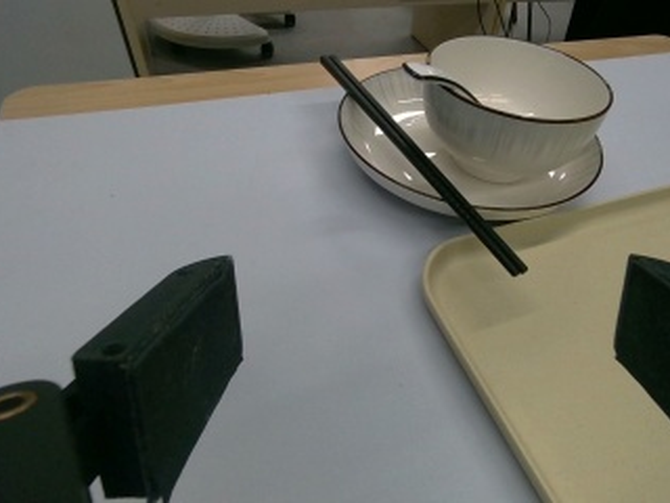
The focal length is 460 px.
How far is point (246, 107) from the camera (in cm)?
35.7
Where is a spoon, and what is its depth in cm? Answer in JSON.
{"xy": [421, 72], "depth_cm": 23.1}
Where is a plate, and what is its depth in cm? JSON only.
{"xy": [394, 89], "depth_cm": 35.7}
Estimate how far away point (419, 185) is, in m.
0.294
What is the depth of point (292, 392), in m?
0.196
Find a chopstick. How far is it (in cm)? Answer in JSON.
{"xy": [463, 208], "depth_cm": 23.9}
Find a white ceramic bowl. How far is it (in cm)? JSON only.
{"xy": [511, 137], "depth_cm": 24.8}
